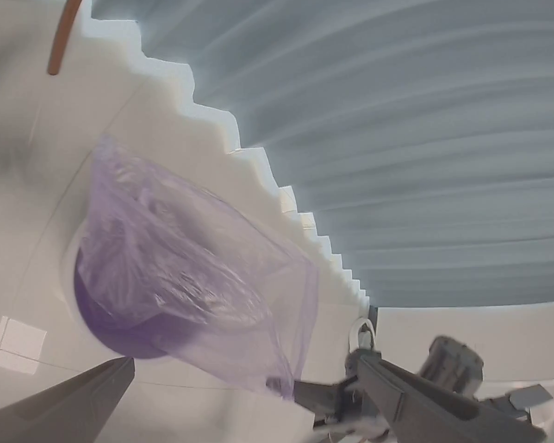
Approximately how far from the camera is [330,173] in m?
0.816

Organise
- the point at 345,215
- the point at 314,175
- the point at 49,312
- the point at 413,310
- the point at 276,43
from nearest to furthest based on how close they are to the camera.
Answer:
the point at 49,312 → the point at 276,43 → the point at 314,175 → the point at 345,215 → the point at 413,310

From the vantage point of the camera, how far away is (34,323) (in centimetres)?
26.9

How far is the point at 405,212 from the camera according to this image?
37.18 inches

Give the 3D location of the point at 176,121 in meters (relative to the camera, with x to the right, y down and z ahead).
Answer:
(-0.271, -0.283, 0.606)

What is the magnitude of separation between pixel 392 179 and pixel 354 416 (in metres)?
0.769

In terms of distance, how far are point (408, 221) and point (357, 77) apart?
657 millimetres

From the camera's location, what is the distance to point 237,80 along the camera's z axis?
0.564 m

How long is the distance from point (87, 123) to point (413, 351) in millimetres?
2343

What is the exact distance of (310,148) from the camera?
31.49 inches

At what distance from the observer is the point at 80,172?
1.259 ft

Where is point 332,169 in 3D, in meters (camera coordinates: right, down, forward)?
(0.188, -0.177, 0.806)

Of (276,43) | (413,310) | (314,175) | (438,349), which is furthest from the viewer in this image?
(413,310)

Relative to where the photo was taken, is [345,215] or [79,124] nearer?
[79,124]

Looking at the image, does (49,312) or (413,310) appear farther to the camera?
(413,310)

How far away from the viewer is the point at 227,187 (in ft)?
2.453

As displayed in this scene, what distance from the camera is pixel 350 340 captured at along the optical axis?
60.73 inches

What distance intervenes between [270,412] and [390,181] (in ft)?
3.197

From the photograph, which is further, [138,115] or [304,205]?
[304,205]

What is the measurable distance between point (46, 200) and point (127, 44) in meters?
0.473

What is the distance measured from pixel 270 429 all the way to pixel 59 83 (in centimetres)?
130.0

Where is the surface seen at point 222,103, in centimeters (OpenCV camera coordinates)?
(-15.4, -35.6, 67.2)

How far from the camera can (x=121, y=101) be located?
0.469 metres
